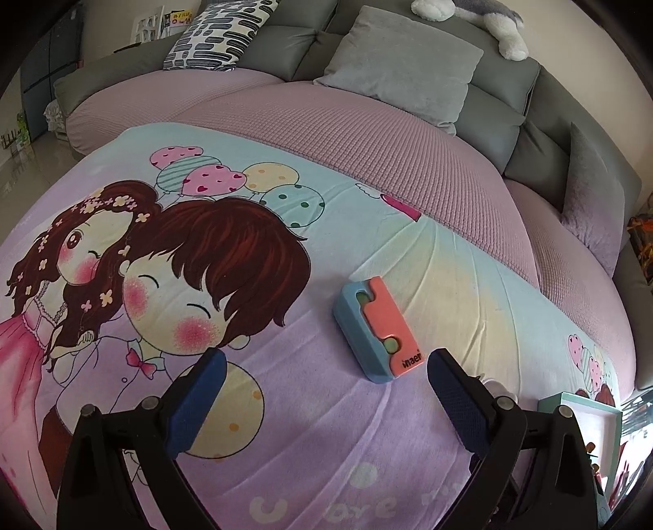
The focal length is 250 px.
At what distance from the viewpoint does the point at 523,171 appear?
579mm

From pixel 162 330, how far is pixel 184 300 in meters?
0.026

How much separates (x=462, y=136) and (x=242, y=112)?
627 millimetres

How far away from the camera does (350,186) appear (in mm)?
262

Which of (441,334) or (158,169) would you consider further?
(158,169)

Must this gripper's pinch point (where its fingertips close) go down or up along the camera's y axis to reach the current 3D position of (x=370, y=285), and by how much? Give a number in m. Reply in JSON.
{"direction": "up", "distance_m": 0.031}

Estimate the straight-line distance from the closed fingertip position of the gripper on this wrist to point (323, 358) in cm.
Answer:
2.6

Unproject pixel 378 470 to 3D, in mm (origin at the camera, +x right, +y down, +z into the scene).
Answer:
(33, 117, 120)

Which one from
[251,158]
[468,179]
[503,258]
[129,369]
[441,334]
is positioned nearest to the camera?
[129,369]

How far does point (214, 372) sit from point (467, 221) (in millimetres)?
348

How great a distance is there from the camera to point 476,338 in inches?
7.31

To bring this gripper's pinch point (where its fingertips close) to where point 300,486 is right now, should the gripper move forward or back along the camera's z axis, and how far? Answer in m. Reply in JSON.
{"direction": "back", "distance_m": 0.023}

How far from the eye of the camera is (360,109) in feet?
1.454

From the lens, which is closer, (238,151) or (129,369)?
(129,369)

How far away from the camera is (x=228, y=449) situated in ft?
0.366

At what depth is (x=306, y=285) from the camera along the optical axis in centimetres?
17.7

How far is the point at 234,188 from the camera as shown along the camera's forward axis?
0.705 feet

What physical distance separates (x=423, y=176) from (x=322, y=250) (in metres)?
0.243

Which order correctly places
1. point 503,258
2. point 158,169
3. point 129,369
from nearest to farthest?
point 129,369, point 158,169, point 503,258

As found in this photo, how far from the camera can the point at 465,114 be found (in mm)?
545

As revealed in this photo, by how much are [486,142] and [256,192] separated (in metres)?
0.763

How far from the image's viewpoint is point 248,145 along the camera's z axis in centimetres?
27.4

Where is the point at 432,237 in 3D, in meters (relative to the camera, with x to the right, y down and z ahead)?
(0.113, -0.046, 0.245)

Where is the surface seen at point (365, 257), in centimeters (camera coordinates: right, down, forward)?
(3.3, -2.0, 20.5)

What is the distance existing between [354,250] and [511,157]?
0.815 metres

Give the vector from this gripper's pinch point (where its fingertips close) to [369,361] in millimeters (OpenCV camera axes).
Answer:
(27, 14, 15)
